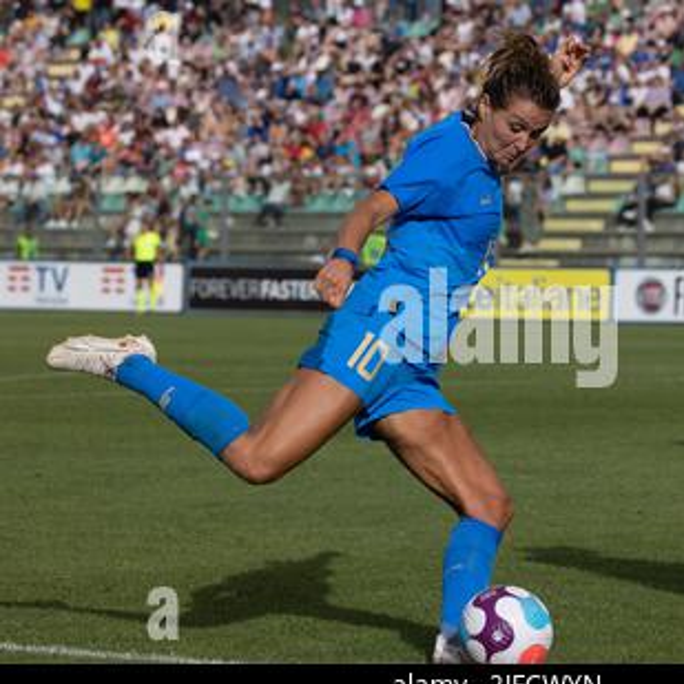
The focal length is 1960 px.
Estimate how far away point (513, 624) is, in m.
6.926
